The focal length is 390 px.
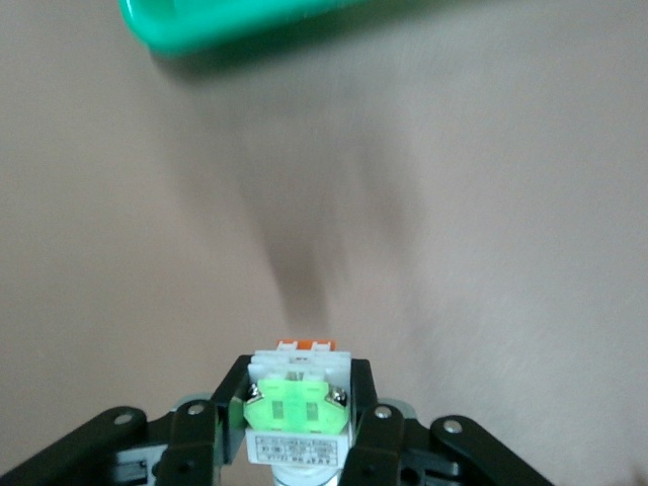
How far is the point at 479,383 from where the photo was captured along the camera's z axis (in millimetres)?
232

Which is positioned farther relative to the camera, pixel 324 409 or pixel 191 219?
pixel 191 219

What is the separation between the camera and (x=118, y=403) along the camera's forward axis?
0.285m

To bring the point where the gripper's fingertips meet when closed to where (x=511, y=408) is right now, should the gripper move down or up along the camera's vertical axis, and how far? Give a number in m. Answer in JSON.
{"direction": "down", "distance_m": 0.033}

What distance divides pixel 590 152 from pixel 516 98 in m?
0.047

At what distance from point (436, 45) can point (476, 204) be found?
87mm

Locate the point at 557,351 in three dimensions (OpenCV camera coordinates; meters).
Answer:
(0.130, 0.059, 0.220)

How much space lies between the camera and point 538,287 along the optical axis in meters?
0.217

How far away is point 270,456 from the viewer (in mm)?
134

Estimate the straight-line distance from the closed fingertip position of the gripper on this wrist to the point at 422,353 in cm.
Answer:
9.8

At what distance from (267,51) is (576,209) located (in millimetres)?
190

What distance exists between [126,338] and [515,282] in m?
0.257

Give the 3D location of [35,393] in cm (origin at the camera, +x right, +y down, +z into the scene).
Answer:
(-22.3, 11.2, 29.8)

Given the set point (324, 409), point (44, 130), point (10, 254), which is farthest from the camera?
point (10, 254)

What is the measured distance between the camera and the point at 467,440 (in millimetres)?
103

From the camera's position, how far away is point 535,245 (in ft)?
0.700

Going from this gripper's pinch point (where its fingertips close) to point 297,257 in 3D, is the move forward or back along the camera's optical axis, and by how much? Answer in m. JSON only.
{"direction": "forward", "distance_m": 0.076}

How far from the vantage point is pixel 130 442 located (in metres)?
0.103

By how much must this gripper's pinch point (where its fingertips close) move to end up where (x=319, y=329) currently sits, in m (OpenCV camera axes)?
(0.005, -0.011, 0.081)

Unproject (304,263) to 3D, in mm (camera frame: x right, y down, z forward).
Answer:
(-14, 10, 240)

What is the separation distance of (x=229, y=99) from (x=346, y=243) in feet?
0.360

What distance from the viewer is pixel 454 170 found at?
0.705 feet

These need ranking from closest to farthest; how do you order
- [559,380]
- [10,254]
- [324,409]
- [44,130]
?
1. [324,409]
2. [559,380]
3. [44,130]
4. [10,254]

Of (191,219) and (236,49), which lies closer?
(236,49)

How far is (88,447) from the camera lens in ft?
0.318

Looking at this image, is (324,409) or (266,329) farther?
(266,329)

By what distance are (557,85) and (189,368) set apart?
278 mm
